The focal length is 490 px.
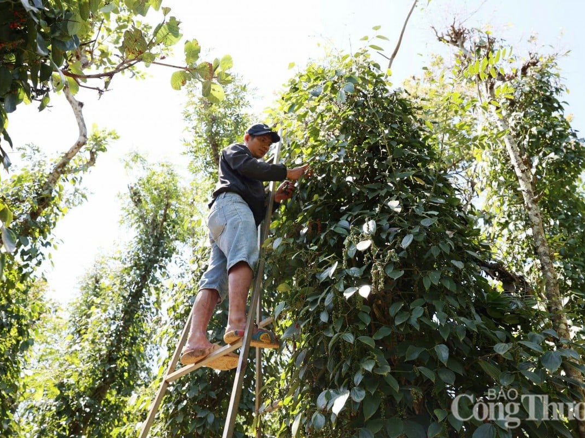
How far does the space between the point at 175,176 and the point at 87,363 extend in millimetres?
4004

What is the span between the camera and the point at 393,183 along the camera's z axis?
231cm

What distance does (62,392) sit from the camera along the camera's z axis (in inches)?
288

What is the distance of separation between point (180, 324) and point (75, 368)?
151 inches

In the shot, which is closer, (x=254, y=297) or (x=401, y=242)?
(x=401, y=242)

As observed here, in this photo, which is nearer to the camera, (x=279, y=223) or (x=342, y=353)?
(x=342, y=353)

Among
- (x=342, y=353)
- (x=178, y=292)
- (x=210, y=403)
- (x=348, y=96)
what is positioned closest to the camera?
(x=342, y=353)

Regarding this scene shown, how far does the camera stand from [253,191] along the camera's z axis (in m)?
2.76

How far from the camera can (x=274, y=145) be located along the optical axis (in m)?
3.32

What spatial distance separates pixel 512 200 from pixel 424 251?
2.71 metres

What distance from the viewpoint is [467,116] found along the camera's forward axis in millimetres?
3501

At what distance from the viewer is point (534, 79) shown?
4.72 meters

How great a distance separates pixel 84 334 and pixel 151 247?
1.91 m

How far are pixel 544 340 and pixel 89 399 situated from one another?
280 inches

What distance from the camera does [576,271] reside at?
13.2ft

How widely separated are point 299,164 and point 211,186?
4.91 meters

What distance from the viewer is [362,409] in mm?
1810

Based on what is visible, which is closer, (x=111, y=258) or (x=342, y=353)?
(x=342, y=353)

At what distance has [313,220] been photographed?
96.7 inches

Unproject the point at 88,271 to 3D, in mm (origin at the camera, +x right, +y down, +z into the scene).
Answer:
(-5124, 1317, 12511)

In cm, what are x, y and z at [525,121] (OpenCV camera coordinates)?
(222, -93, 463)

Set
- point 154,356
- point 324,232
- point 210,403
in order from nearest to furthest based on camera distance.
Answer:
point 324,232 → point 210,403 → point 154,356

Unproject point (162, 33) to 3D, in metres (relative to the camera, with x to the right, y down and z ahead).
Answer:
(-0.53, -0.76, 2.03)
